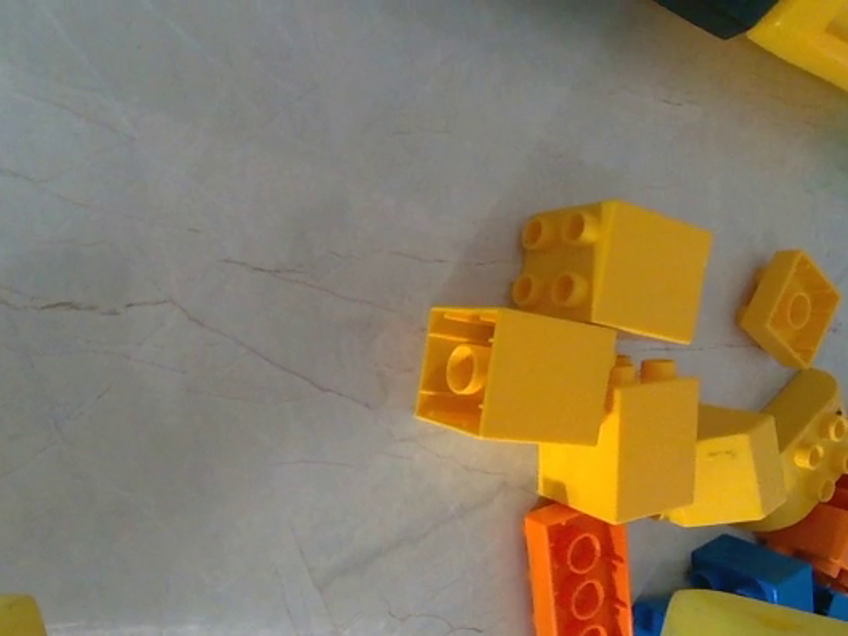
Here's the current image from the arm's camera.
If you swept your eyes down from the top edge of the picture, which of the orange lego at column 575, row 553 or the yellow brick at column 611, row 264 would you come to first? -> The yellow brick
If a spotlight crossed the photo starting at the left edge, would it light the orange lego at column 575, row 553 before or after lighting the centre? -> After
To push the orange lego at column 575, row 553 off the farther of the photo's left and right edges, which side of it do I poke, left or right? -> Right
